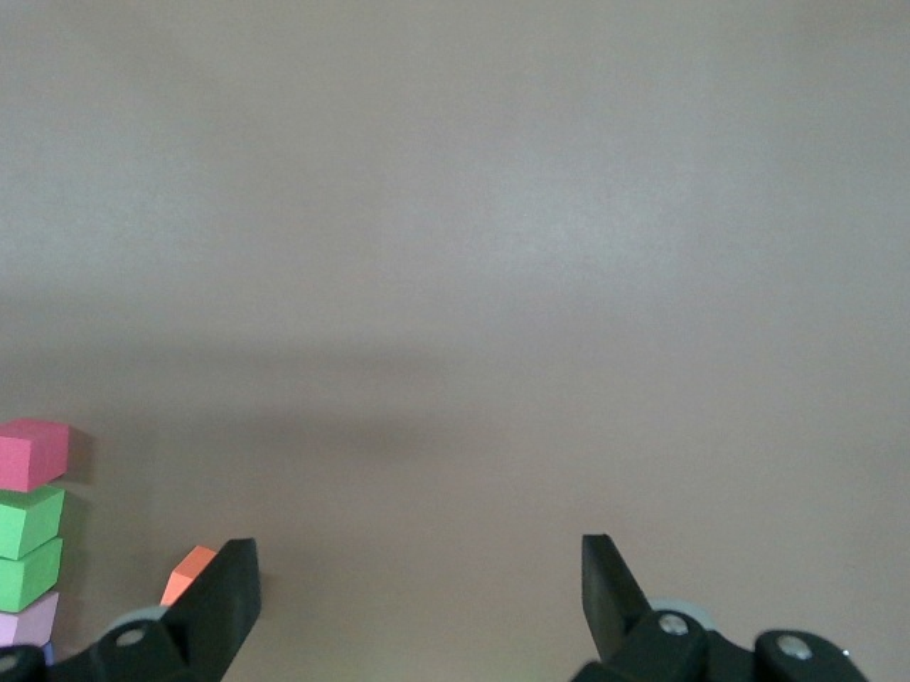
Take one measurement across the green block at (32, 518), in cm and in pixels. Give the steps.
Actual size: about 6.6 cm
Edges: (32, 492), (32, 550)
Apparent size = 550 - 492 = 58 px
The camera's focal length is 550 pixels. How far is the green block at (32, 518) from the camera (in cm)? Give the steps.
Distance from the camera = focal length * actual size / apparent size = 550 * 6.6 / 58 = 62.6 cm
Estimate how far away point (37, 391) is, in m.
0.648
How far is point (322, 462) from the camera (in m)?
0.649
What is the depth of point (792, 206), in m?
0.591
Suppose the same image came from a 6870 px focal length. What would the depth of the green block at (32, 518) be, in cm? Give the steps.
Distance from the camera = focal length * actual size / apparent size = 6870 * 6.6 / 58 = 781.8 cm
